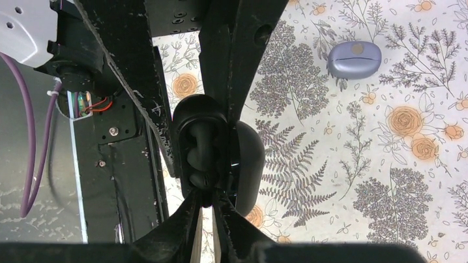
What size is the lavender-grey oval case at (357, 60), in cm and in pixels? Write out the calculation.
True size ≈ 6.4 cm
Endpoints: (328, 60), (381, 60)
Size in the image = 381 − 328 = 53 px
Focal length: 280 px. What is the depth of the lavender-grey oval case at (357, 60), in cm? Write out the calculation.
Depth = focal length × true size ÷ size in the image = 280 × 6.4 ÷ 53 = 33.8 cm
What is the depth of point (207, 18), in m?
0.14
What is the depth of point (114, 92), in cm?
43.6
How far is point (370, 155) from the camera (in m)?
0.36
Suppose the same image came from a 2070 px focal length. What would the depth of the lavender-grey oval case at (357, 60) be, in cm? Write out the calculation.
Depth = focal length × true size ÷ size in the image = 2070 × 6.4 ÷ 53 = 250.0 cm
